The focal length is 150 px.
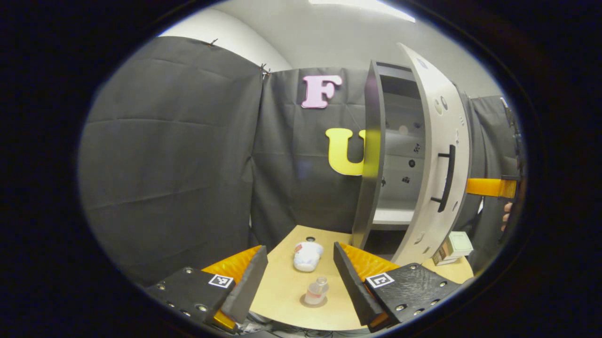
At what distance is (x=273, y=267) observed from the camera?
57.4cm

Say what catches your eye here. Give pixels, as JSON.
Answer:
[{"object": "counter", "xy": [287, 286]}, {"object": "cabinet", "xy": [371, 155]}, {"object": "round brown coaster", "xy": [323, 301]}]

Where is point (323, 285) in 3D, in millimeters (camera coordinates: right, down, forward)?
(69, 373, 313)

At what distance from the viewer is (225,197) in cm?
84.3

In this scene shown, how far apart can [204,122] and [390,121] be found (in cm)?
100.9

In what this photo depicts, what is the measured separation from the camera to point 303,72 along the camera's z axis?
3.241 ft

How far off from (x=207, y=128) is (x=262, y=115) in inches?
18.42

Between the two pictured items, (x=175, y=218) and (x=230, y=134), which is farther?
(x=230, y=134)

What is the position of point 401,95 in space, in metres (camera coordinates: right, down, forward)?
(0.555, -0.475, 0.577)

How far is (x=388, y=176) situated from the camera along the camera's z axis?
68.0 centimetres

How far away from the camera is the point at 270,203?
1080 millimetres

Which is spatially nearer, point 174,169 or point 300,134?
point 174,169

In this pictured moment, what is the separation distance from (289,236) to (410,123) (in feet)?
3.46

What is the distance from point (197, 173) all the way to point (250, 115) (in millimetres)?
611

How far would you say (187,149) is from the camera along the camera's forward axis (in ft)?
2.00

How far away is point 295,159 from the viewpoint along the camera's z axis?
1.01 m

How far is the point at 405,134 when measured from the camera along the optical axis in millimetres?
622
